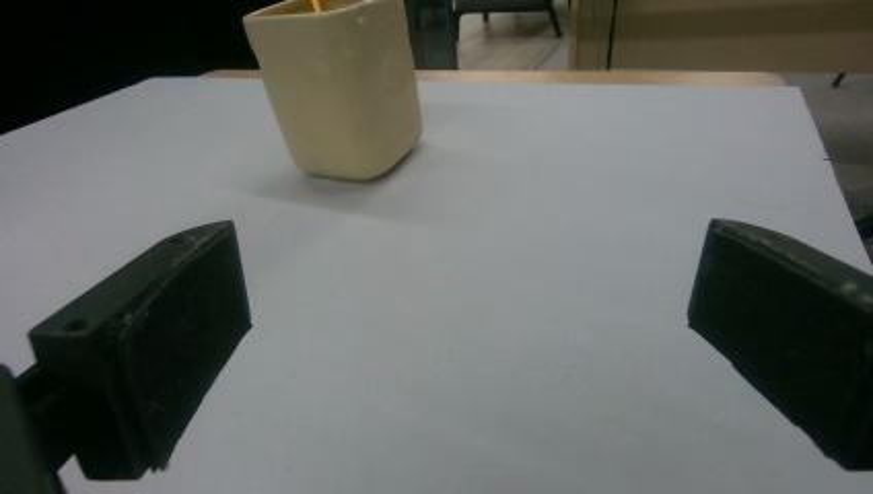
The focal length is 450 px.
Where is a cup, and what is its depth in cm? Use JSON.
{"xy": [334, 52], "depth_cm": 25.9}
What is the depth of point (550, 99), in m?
0.389
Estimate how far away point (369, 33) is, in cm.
26.5
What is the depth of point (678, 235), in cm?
22.1
